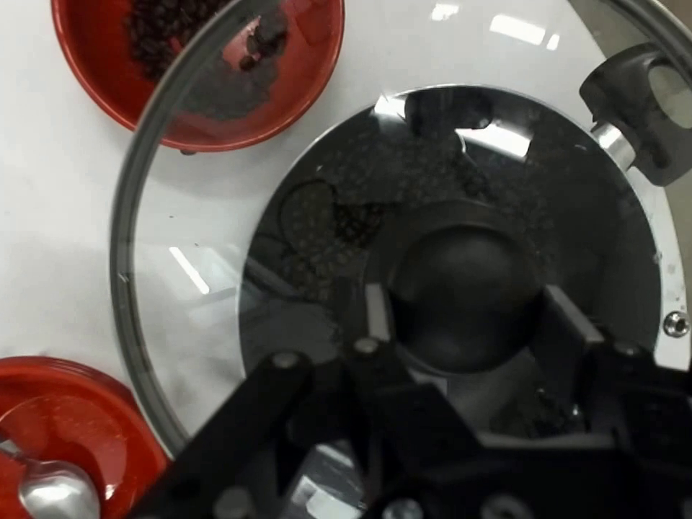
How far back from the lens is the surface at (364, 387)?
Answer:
11 cm.
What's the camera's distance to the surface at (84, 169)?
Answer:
Close to 35 cm.
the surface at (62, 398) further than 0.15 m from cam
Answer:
Yes.
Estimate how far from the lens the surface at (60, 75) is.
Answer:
Maybe 34 cm.
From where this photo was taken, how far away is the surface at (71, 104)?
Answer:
35 cm or so.
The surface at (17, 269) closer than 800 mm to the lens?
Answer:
Yes.
